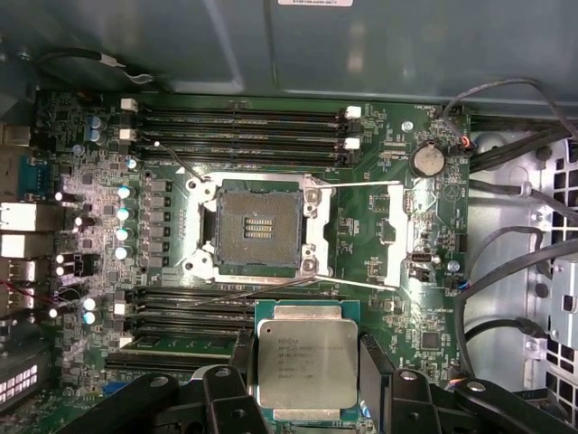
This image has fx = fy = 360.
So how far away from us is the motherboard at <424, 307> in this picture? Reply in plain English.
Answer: Around 0.246 meters.
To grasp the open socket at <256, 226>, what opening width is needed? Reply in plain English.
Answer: I'd put it at 0.094 meters.
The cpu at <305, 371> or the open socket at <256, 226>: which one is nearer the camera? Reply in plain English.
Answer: The cpu, by the look of it.
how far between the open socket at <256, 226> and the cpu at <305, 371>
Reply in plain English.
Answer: The distance is about 0.114 meters.
